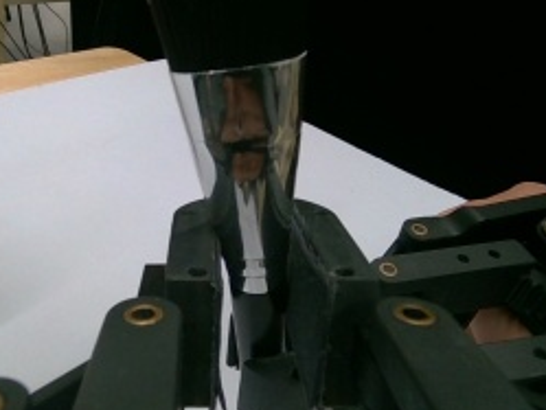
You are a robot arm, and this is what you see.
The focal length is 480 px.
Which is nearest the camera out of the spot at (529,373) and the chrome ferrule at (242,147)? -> the chrome ferrule at (242,147)
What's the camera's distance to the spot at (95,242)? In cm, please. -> 28.0 cm
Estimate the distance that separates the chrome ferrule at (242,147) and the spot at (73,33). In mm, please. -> 1486 mm
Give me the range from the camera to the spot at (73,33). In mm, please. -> 1347 mm
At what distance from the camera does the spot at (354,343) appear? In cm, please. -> 7.8 cm
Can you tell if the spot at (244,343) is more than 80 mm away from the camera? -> yes
